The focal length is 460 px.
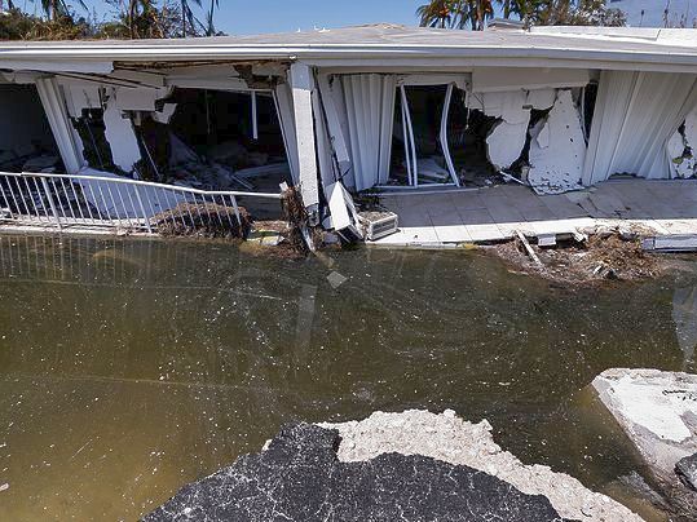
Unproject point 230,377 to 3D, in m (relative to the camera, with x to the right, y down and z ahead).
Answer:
(-1.09, 1.08, 4.13)

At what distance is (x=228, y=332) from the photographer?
4.78m

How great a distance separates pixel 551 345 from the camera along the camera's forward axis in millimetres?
4691

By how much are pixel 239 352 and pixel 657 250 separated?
19.3ft

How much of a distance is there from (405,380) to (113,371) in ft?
8.94

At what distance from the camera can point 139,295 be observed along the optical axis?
544 centimetres

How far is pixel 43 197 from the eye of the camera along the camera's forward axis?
25.8ft

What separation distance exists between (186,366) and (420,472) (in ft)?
7.88

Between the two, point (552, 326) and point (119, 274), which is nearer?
point (552, 326)

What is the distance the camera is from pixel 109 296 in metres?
5.38

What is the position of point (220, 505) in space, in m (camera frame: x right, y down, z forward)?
(-0.79, 1.51, 2.75)

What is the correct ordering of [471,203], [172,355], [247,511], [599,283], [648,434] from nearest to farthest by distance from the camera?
[247,511]
[648,434]
[172,355]
[599,283]
[471,203]

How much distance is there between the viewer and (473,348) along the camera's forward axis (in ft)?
15.2

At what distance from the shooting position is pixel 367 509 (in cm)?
272

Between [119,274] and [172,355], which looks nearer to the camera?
[172,355]

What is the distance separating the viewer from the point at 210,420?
11.9ft

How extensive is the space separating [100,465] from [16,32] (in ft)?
71.5

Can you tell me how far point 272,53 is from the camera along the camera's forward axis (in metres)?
5.71

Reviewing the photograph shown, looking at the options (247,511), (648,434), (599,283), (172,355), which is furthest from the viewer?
(599,283)

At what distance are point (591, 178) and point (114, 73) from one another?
333 inches

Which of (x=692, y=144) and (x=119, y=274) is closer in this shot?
(x=119, y=274)

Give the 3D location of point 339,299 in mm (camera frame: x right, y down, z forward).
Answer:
(-121, 456, 5467)

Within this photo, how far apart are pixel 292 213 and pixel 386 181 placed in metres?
2.77
